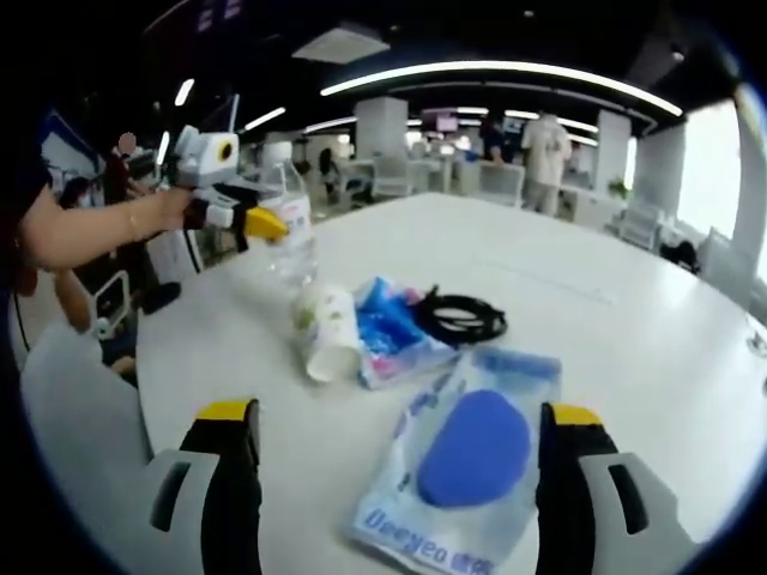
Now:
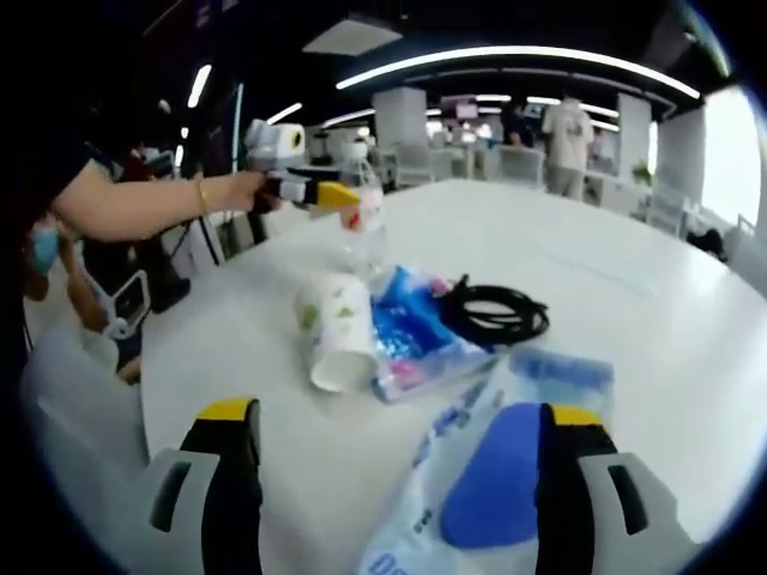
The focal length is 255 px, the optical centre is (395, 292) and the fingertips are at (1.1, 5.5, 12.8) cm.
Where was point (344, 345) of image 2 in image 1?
[336, 342]
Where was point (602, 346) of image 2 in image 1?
[556, 346]
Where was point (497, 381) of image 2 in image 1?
[461, 372]
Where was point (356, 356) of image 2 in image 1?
[345, 351]
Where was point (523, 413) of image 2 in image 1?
[484, 398]
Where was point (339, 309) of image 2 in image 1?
[331, 313]
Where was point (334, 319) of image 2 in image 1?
[327, 320]
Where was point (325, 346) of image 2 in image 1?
[320, 343]
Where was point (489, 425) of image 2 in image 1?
[454, 407]
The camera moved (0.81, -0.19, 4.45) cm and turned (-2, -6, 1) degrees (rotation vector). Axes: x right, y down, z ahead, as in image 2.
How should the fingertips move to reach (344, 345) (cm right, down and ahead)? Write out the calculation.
In image 1: (336, 342)
Lens distortion: small
Corrected for the turn = (336, 342) rotated by (2, 6, -1) degrees = (365, 333)
Disparity in x = 365 - 344 = 21 px
Pixels from centre = 365 - 395 = -30 px
Depth = (focal length * move right - pixels from centre * move ahead) / disparity = (255 * 0.81 - (-30) * 4.45) / 21 = (206.55 - (-133.5)) / 21 = 340.05 / 21 = 16.2 cm
Right of the camera ~ -3.4 cm
Down from the camera ~ 3.5 cm
From the fingertips = (right, down, depth) - fingertips = (-3.4, 3.5, 16.2) - (1.1, 5.5, 12.8) = (-4.5, -2.0, 3.4) cm
Between the fingers? no
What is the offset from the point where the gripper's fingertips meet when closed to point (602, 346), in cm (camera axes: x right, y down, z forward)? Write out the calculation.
In image 1: (556, 346)
Lens distortion: too large to triangulate
Depth ~ 19.6 cm
Right of the camera ~ 21.4 cm
Down from the camera ~ 5.6 cm
From the fingertips = (right, down, depth) - fingertips = (21.4, 5.6, 19.6) - (1.1, 5.5, 12.8) = (20.3, 0.1, 6.8) cm
Between the fingers? no
